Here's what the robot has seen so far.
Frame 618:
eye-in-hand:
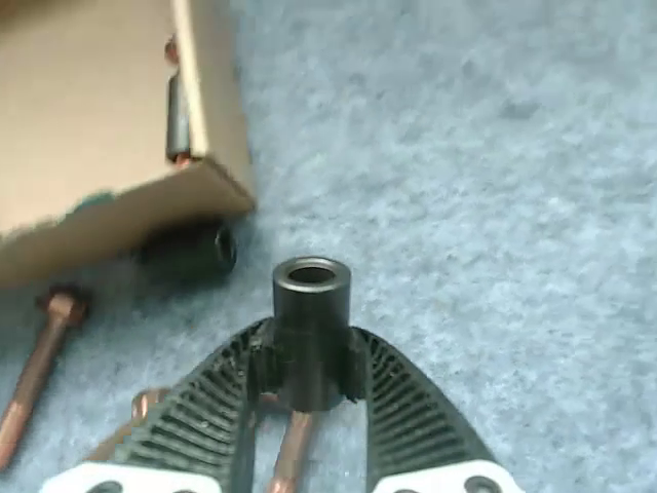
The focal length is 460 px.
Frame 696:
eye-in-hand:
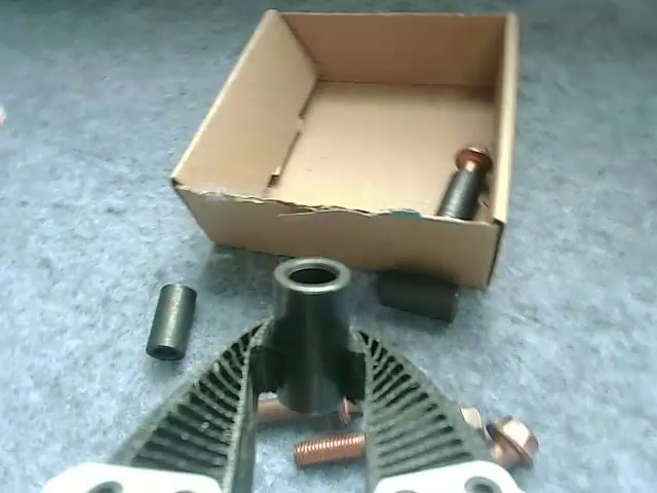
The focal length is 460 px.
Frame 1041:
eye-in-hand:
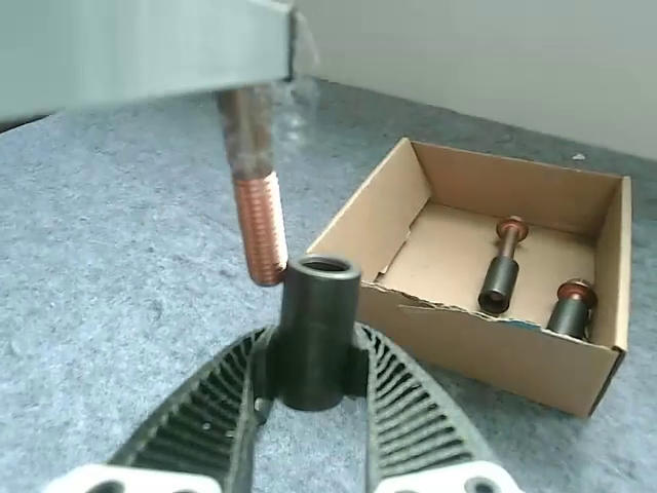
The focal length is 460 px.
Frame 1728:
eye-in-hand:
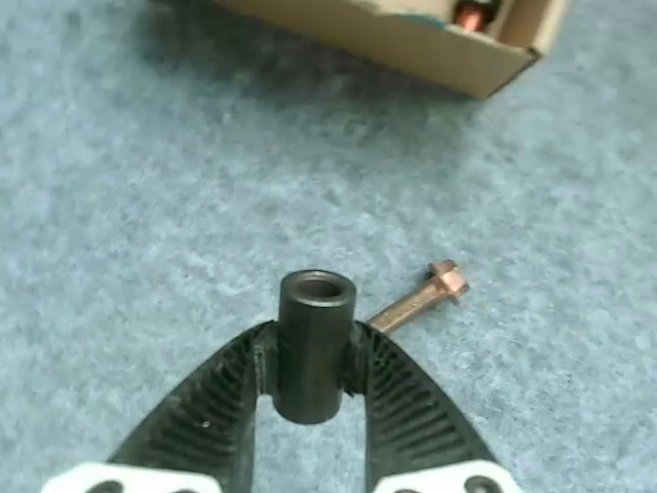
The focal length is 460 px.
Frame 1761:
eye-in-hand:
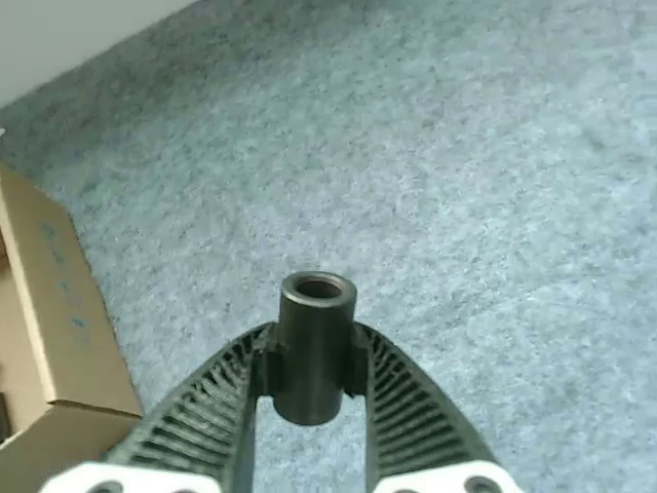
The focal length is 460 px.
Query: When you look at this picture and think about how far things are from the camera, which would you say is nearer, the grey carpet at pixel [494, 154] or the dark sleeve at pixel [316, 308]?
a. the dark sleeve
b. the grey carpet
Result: a
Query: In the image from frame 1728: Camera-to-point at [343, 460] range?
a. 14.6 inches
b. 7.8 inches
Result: b
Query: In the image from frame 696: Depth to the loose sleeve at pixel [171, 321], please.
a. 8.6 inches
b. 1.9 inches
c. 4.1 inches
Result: a
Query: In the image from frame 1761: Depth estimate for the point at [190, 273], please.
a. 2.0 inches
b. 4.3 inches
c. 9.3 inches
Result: c
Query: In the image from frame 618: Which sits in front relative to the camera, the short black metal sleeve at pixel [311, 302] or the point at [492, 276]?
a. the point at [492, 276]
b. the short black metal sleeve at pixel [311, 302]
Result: b
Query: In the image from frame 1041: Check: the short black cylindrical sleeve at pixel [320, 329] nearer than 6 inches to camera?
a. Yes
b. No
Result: a
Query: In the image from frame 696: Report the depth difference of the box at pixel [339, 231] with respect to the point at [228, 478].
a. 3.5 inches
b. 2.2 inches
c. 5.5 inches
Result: c
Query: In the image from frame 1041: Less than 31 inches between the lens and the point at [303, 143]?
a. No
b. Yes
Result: b
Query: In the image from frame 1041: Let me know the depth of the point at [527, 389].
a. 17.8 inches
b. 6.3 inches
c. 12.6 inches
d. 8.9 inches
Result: d
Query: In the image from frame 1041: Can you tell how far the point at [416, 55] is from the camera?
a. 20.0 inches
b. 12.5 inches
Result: a
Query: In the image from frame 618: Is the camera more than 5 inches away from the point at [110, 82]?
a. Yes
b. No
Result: a
